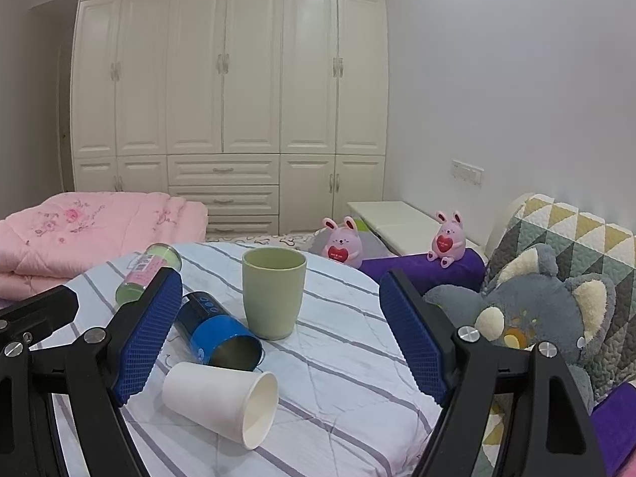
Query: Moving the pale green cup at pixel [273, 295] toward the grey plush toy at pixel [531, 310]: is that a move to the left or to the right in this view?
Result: right
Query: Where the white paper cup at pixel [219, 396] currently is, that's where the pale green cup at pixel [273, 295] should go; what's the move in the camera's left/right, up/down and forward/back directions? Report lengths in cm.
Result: 4.0 left, 4.3 down, 13.8 back
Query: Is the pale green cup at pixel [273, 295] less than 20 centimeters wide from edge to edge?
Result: yep
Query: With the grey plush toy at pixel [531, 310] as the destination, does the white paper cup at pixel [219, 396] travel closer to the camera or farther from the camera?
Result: farther
